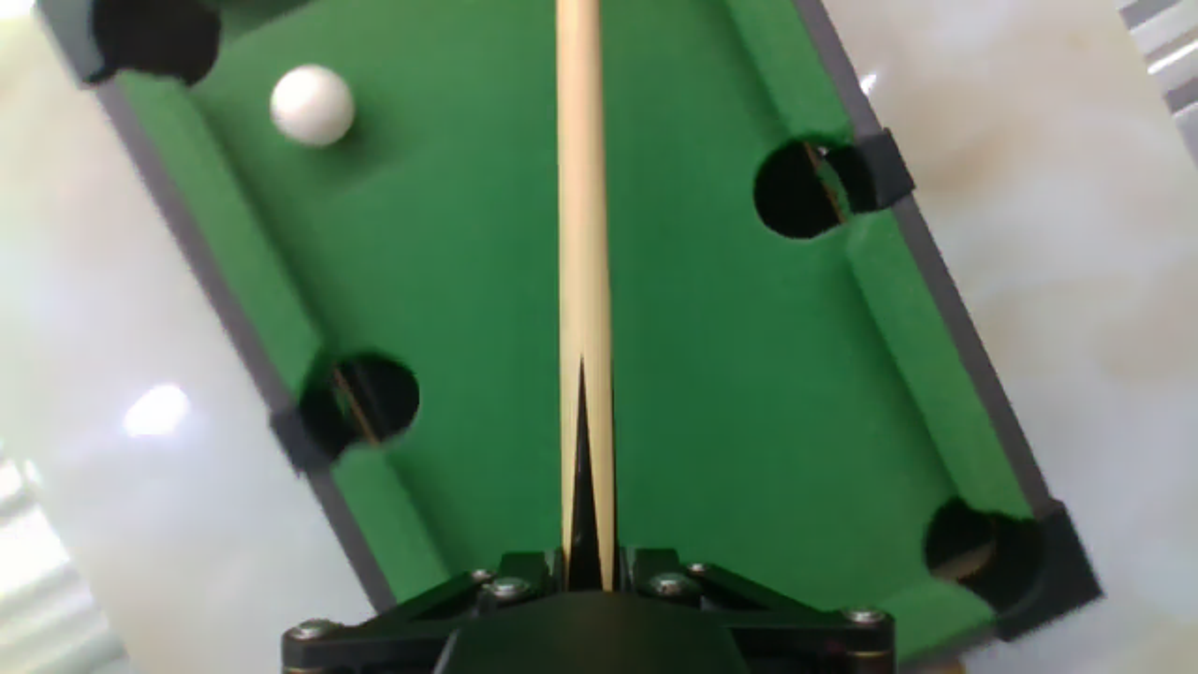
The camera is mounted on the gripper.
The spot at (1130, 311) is 0.0 cm above the work surface.
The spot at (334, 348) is 5.7 cm above the work surface.
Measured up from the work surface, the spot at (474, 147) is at 5.3 cm.
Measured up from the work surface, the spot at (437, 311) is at 5.4 cm.
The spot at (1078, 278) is 0.0 cm above the work surface.
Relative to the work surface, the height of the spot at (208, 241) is 7.0 cm.
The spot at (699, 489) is 5.4 cm above the work surface.
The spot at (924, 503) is 5.7 cm above the work surface.
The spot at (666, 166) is 5.3 cm above the work surface.
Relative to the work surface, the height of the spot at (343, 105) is 6.7 cm.
